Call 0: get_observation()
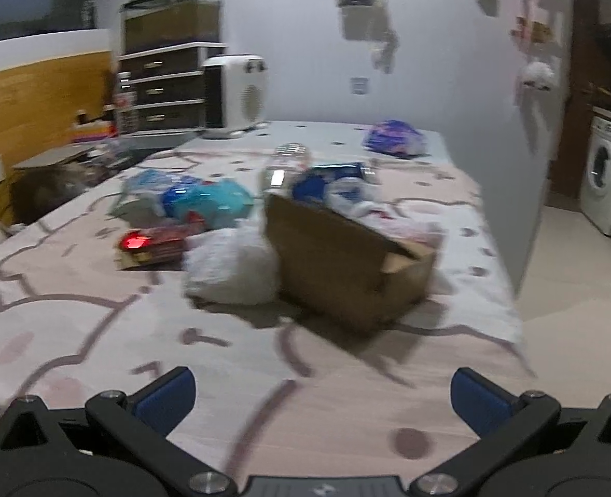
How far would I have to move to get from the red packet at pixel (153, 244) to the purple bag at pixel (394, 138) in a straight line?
The red packet at pixel (153, 244) and the purple bag at pixel (394, 138) sit about 24.3 in from each other.

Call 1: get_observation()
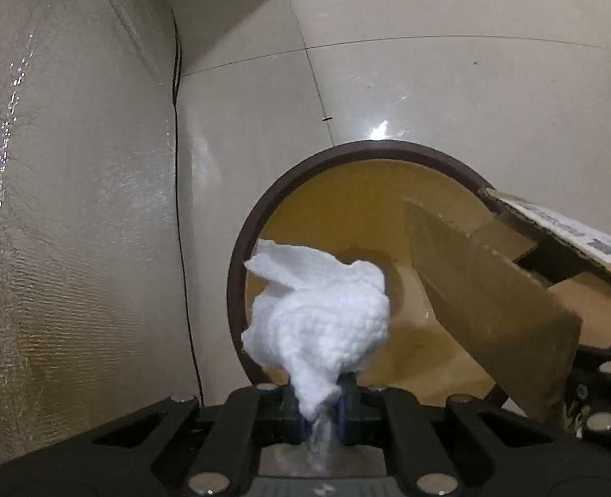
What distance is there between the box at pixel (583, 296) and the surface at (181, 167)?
The straight-line distance between the box at pixel (583, 296) and the surface at (181, 167) is 22.8 in.

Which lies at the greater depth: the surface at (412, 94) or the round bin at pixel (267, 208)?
Between the surface at (412, 94) and the round bin at pixel (267, 208), the one lying at greater depth is the surface at (412, 94).

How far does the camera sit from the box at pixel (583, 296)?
From the viewpoint of this photo, the box at pixel (583, 296) is 5.0 in away.

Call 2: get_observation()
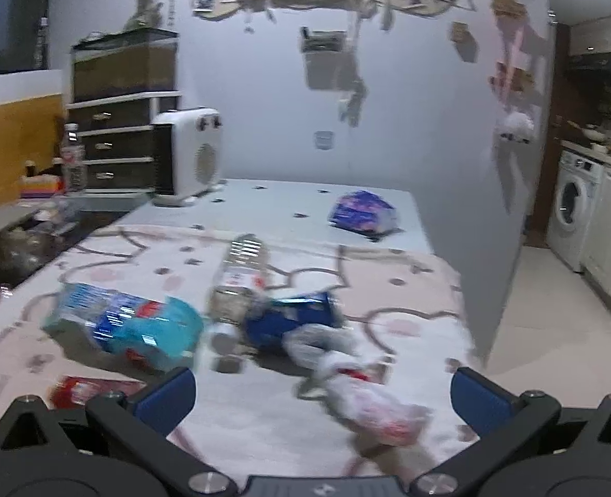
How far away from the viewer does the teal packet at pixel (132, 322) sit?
Relative to the camera, the teal packet at pixel (132, 322) sits at a depth of 14.8 in.

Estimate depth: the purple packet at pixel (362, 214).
From where the picture was taken, the purple packet at pixel (362, 214) is about 30.4 in away.

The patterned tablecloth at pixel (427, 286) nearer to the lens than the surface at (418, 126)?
yes

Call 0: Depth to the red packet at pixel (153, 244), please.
The red packet at pixel (153, 244) appears at a camera distance of 15.6 in.

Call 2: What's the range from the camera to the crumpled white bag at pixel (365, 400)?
From where the picture was taken, the crumpled white bag at pixel (365, 400) is about 11.6 in away.

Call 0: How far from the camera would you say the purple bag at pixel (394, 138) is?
The distance from the camera to the purple bag at pixel (394, 138) comes out to 32.8 in.

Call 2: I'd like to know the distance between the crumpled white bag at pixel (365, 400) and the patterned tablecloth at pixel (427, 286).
The Euclidean distance from the crumpled white bag at pixel (365, 400) to the patterned tablecloth at pixel (427, 286) measures 12.4 in.

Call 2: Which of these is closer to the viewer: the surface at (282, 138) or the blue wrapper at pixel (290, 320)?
From the camera's viewpoint, the closer of the surface at (282, 138) and the blue wrapper at pixel (290, 320) is the blue wrapper at pixel (290, 320).

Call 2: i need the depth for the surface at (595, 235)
The depth of the surface at (595, 235) is 83.2 in.

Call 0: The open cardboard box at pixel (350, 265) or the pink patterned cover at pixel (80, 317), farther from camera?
As for the open cardboard box at pixel (350, 265) and the pink patterned cover at pixel (80, 317), the farther away is the pink patterned cover.

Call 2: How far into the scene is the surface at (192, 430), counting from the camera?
Relative to the camera, the surface at (192, 430) sits at a depth of 12.2 in.

